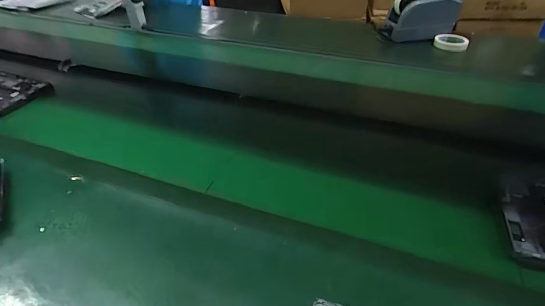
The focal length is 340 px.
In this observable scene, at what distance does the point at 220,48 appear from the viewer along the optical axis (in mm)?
1654

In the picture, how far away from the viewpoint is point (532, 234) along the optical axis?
0.508m

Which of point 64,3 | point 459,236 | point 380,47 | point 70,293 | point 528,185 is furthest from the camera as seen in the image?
point 64,3

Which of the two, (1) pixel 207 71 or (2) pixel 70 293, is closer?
(2) pixel 70 293

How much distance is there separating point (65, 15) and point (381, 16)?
53.80 inches

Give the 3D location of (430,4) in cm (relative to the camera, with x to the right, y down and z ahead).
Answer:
(50.4, -47.2, 108.4)

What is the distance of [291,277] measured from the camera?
0.483 meters

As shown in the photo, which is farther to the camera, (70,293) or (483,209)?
(483,209)

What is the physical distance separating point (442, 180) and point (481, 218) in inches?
8.34

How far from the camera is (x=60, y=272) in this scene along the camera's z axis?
0.504m

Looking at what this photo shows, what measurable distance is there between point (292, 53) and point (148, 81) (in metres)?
0.778

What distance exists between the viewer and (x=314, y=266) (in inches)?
19.00

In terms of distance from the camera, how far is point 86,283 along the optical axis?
1.621ft

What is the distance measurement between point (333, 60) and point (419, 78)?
1.192 feet

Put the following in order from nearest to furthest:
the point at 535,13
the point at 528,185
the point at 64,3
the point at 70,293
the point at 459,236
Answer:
the point at 70,293 → the point at 528,185 → the point at 459,236 → the point at 535,13 → the point at 64,3

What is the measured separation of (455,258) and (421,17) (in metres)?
0.747

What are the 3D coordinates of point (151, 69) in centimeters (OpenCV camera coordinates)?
(-60.7, -42.1, 171.6)

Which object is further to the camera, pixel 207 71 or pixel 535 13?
pixel 207 71

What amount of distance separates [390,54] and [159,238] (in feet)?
3.660

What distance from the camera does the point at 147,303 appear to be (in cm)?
46.6

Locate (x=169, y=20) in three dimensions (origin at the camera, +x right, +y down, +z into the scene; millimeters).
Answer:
(-473, -607, 1559)

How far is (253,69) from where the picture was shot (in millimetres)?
1730

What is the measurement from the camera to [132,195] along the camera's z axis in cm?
60.9
